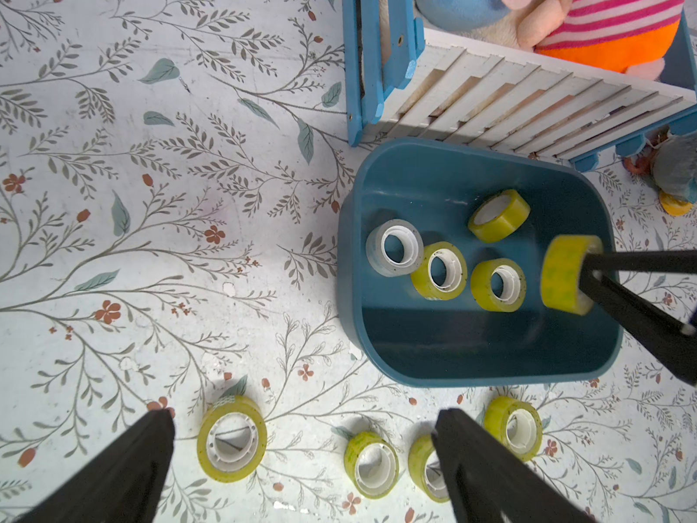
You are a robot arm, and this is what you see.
In the end effector frame, what up/down move lines me up with the tape at (232, 433)? Use inches.
Down by 4.8 in

Compute the lateral displacement of the tape at (232, 433) from the center of the fingertips. Use inches.
Left by 2.4 in

Side of the roll at (508, 300) with respect to the end effector: left or right?
Right

Forward gap along the gripper's axis between gripper tips and the roll at (508, 300)? Use inches.
~6.7 in

